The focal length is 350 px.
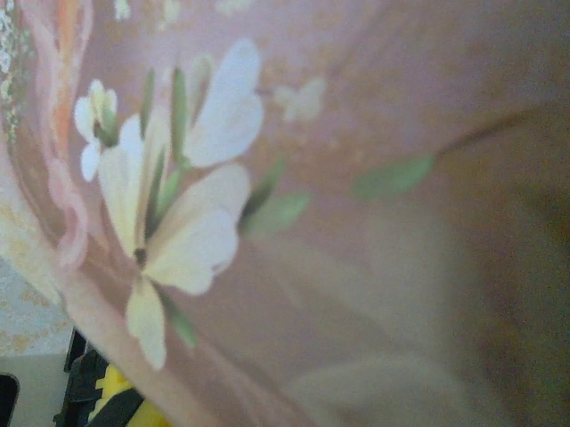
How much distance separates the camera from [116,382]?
0.442 ft

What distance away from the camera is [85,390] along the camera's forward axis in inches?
5.44

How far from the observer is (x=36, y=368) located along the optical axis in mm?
146

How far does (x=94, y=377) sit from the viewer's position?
140mm

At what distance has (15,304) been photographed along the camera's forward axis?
1.738 feet

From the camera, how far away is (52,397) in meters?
0.145

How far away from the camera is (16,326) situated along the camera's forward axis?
1.752ft
